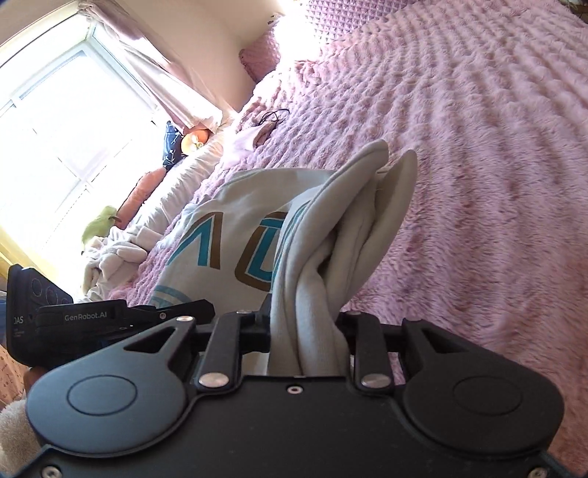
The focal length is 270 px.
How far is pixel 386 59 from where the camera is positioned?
0.948m

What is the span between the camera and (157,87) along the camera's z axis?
1.344 m

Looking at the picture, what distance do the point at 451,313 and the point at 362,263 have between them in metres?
0.178

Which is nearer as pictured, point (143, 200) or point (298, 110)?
point (298, 110)

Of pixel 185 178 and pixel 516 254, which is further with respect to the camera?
pixel 185 178

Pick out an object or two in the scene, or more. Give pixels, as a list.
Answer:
- sweatshirt (239, 228)

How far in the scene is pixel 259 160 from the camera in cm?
95.9

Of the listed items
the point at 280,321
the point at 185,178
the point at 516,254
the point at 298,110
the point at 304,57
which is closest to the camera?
the point at 280,321

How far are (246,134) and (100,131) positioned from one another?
134.2 centimetres

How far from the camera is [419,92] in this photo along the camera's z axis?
1.803 ft

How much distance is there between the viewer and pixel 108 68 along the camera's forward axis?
61.98 inches

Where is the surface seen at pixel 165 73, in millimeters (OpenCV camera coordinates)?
(-795, -995, 1301)

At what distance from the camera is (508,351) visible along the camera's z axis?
0.519ft

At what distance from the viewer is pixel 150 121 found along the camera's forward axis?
1928 mm

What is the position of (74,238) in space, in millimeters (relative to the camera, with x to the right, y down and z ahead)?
(-1483, 7, 1385)

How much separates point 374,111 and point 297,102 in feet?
2.467

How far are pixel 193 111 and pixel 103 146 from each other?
0.866 m

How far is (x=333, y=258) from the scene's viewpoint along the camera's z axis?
0.341 ft
